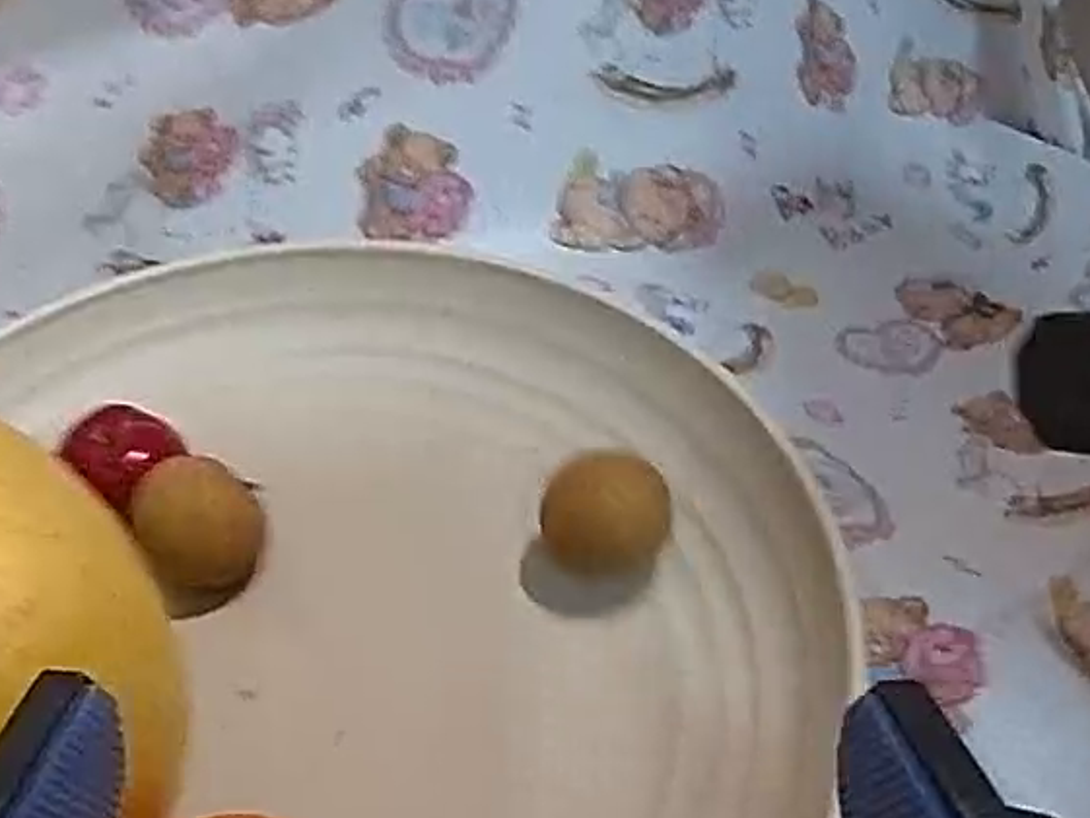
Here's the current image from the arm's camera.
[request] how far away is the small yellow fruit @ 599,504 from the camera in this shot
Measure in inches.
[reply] That's 8.0 inches.
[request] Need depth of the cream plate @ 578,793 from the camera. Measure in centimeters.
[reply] Its depth is about 18.0 centimeters.
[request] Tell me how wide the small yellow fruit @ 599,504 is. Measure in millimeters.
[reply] I'd say 23 millimeters.
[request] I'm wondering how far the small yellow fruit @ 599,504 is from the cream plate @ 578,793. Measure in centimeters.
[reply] Close to 5.0 centimeters.
